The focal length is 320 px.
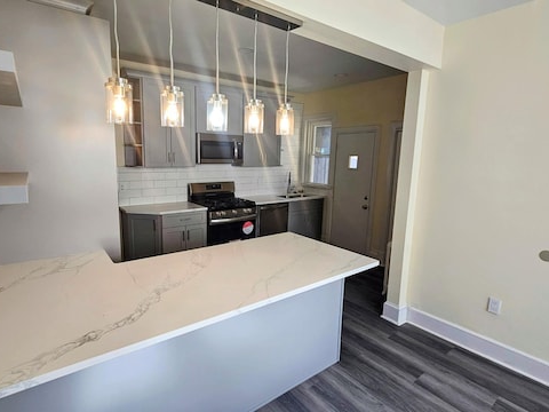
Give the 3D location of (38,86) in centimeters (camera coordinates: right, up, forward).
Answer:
(-161, 81, 207)

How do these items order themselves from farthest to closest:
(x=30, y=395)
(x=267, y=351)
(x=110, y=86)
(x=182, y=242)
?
(x=182, y=242) > (x=267, y=351) > (x=110, y=86) > (x=30, y=395)

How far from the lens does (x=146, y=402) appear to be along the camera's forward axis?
1447mm

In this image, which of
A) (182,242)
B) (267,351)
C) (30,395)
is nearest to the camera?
(30,395)

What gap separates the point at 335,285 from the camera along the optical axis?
89.6 inches

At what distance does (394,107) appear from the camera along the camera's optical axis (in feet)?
13.9

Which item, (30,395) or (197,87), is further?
(197,87)

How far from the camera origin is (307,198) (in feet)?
16.9

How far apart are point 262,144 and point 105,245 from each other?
2895 millimetres

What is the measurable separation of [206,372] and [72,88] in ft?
6.86

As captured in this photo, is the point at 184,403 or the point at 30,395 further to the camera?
the point at 184,403

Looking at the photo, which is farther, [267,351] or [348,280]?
[348,280]

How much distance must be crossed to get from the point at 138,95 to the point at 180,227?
5.13ft

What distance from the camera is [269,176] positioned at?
5326mm

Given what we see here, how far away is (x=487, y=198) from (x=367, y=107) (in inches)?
97.1

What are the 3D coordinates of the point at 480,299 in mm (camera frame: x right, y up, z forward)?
(1636, -742, 2622)

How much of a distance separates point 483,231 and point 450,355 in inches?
40.2

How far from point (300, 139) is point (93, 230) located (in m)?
3.97

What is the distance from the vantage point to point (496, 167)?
2454 millimetres

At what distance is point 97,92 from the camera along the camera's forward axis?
2271 millimetres

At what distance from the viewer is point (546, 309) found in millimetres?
2310

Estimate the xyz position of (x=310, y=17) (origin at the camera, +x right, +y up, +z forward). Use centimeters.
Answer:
(19, 101, 172)

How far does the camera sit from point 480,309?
2630 millimetres
